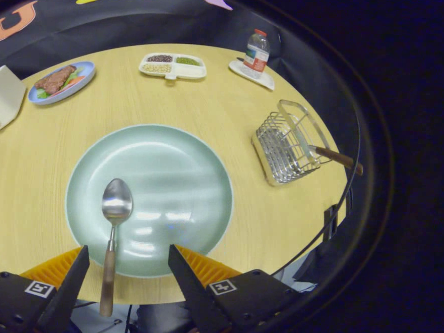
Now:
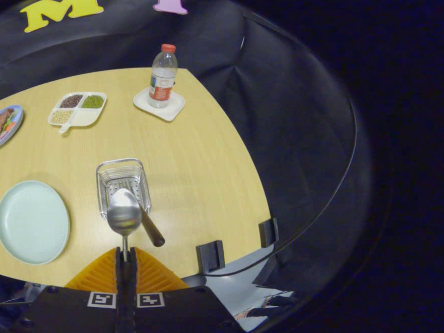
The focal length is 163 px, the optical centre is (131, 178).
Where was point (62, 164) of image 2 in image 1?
[181, 113]
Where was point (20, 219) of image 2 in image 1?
[117, 190]
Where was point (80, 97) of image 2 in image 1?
[169, 56]
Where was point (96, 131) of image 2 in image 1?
[207, 86]
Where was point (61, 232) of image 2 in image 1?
[209, 205]
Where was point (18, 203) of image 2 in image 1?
[113, 164]
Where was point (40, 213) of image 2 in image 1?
[162, 176]
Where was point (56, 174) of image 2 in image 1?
[176, 123]
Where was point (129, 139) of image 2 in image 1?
[246, 98]
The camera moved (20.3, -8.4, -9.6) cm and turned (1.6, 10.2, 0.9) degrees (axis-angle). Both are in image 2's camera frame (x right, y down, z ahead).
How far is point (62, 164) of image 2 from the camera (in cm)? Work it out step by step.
Match in image 1: (181, 113)
Lens distortion: too large to triangulate
Estimated depth ≈ 36.1 cm
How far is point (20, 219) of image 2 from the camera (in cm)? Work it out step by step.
Match in image 1: (117, 190)
Lens distortion: too large to triangulate
Estimated depth ≈ 30.2 cm
